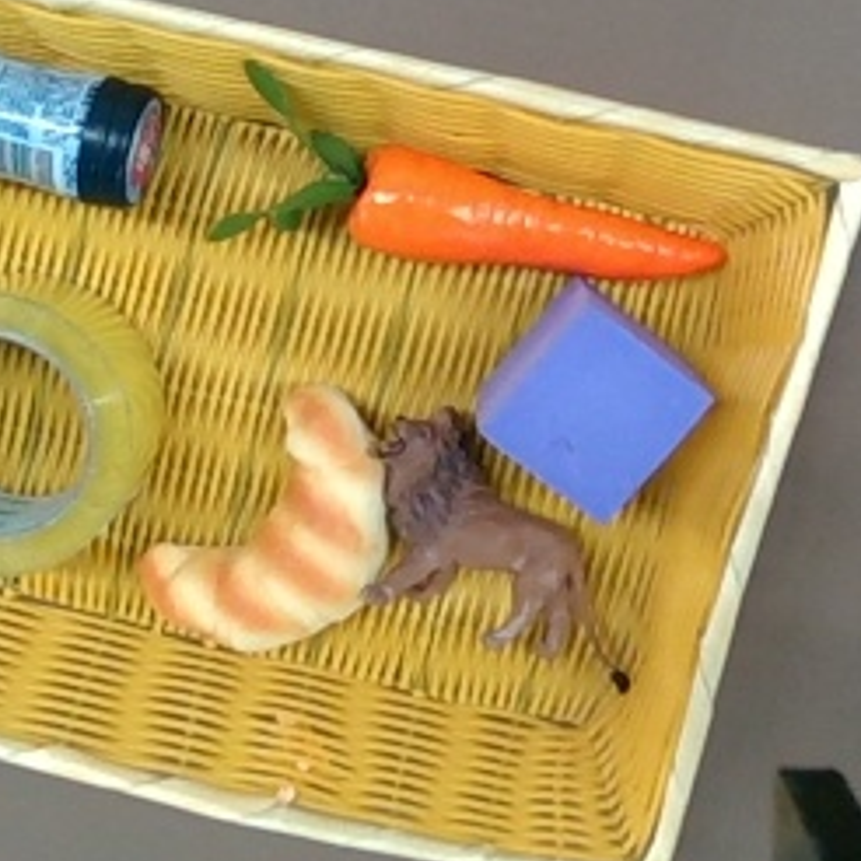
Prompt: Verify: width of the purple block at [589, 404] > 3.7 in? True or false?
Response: false

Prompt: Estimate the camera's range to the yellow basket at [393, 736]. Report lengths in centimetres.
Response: roughly 54.9 cm

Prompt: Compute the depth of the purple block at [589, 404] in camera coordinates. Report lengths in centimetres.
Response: roughly 49.0 cm

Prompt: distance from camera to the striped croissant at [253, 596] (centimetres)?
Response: roughly 53.2 cm

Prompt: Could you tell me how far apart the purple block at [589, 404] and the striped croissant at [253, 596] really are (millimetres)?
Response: roughly 157 mm

